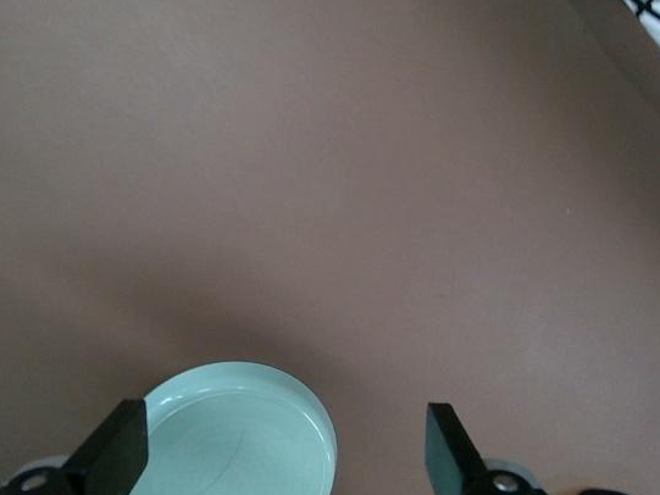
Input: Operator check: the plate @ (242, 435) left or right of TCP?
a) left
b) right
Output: a)
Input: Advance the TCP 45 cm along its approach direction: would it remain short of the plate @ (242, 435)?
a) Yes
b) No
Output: b)
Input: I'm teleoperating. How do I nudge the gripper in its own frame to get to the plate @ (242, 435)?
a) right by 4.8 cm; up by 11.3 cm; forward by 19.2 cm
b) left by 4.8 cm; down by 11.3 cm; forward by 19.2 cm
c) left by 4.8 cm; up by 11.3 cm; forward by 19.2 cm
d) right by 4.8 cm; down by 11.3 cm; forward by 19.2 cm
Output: b)
